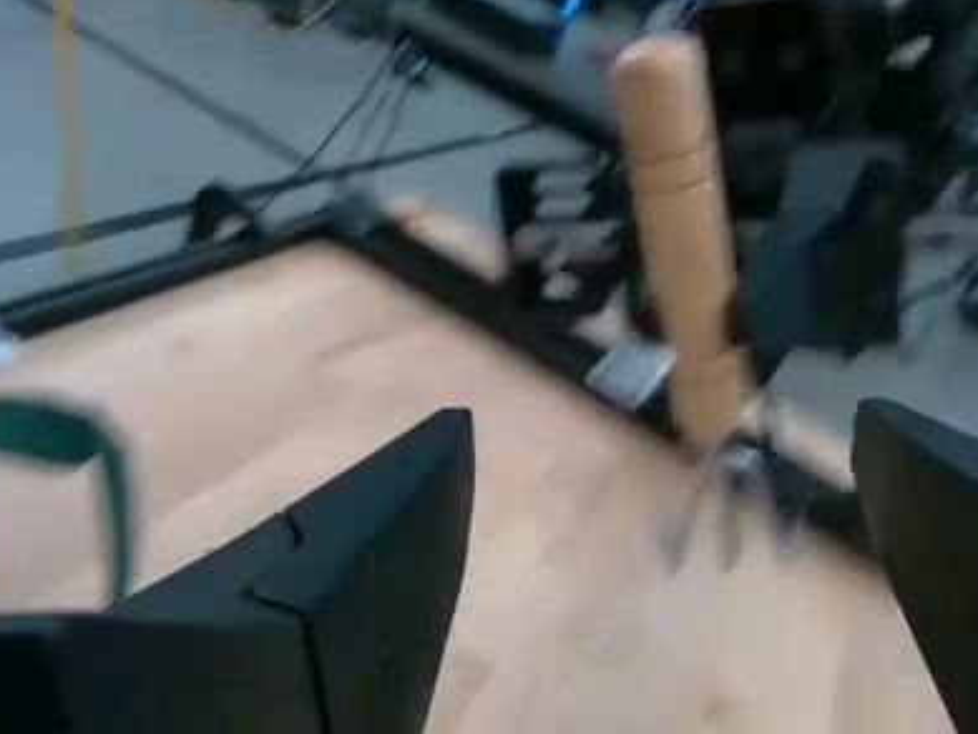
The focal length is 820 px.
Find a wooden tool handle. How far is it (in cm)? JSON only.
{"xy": [657, 76], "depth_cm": 15.7}
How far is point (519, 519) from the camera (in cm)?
53.6
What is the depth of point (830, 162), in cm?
22.2
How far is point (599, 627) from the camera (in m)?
0.483
